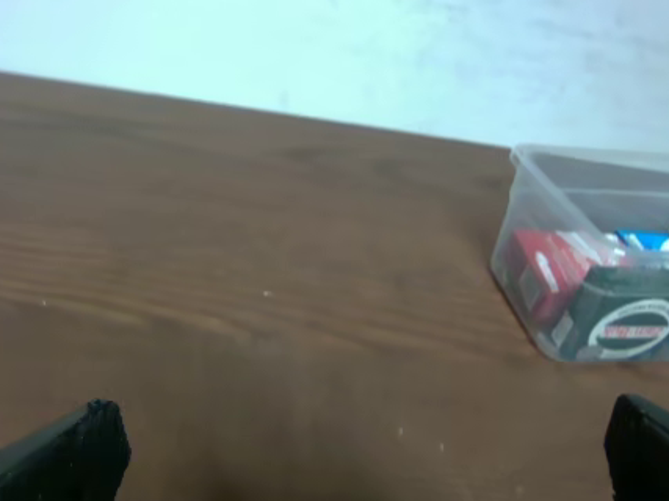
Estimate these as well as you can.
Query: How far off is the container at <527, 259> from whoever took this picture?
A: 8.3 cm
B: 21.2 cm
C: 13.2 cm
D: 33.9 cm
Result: D
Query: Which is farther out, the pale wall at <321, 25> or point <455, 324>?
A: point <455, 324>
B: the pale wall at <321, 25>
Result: B
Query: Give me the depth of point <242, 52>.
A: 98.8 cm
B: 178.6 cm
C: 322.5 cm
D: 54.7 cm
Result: D
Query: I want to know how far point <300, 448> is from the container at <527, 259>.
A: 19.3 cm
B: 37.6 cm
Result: A
